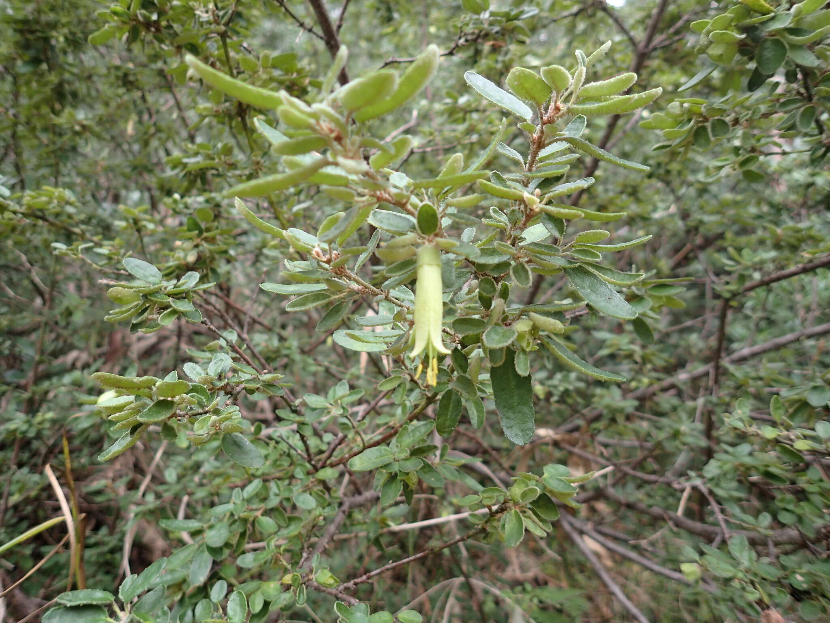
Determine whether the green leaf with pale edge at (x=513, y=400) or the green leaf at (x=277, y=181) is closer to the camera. the green leaf
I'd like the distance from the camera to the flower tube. 4.6 inches
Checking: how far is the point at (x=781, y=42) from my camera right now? 7.3 inches
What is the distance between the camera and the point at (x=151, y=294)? 7.1 inches
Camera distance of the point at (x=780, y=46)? 7.3 inches
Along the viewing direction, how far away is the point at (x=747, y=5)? 7.4 inches
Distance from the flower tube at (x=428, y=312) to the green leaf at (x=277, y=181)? 1.7 inches
